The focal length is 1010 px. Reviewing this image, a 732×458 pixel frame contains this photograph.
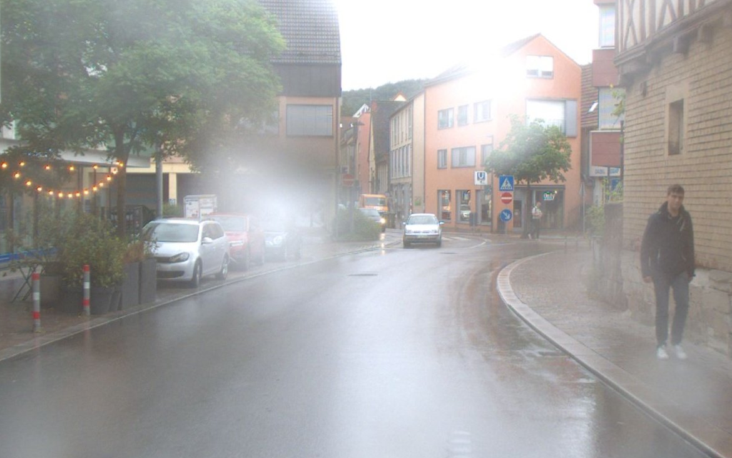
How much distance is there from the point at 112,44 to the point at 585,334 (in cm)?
1273

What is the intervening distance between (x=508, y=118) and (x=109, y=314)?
51138 millimetres

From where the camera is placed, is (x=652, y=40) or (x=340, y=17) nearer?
(x=652, y=40)

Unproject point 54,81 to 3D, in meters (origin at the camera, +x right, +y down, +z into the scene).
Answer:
(-5.53, -2.51, 18.19)

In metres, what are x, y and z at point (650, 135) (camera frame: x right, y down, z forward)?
(4.03, -1.25, 14.11)

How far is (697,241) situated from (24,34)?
12211 millimetres

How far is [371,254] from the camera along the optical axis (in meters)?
50.4

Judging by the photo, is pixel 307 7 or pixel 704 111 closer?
pixel 704 111

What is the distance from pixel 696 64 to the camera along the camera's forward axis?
12.1m

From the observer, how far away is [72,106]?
59.4 ft

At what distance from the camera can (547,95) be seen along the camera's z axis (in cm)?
6624

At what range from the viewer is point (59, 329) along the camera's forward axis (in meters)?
14.6

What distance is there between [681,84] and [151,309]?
395 inches

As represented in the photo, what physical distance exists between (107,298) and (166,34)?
4584 millimetres

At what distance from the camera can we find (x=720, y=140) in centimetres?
1129

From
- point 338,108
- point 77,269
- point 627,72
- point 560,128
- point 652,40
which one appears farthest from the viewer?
point 560,128

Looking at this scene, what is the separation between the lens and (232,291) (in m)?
21.9

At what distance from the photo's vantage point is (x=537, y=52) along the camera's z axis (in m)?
66.0

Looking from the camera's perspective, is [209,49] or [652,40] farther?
[209,49]

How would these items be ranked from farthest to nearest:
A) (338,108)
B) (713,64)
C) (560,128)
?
1. (560,128)
2. (338,108)
3. (713,64)

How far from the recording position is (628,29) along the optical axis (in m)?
14.7

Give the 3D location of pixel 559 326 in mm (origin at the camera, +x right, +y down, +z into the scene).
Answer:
(2701, 1298, 14013)

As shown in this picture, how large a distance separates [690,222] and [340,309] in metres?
7.51
